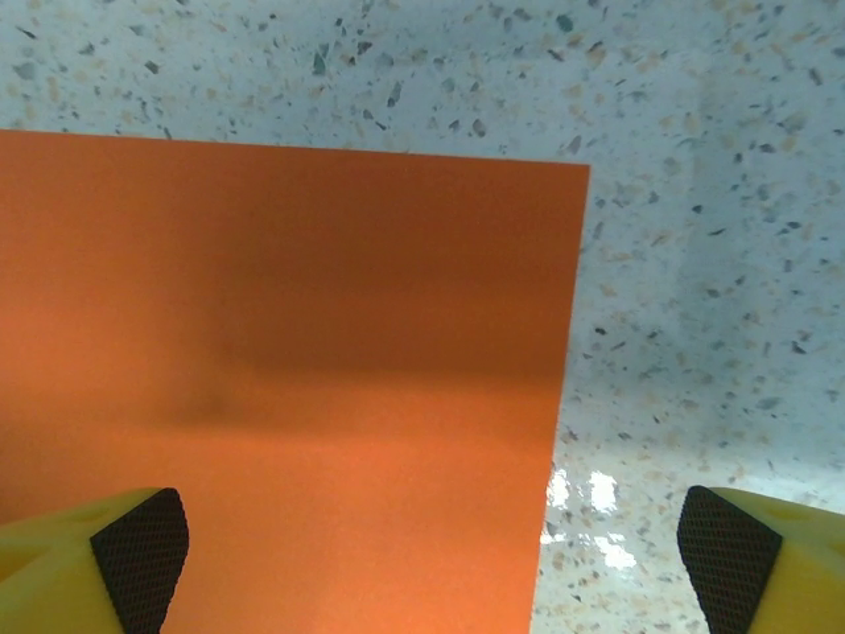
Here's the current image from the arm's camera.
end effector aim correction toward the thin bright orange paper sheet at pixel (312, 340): left: 1.0 inches and up: 0.7 inches
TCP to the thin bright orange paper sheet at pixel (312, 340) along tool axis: 1.2 inches
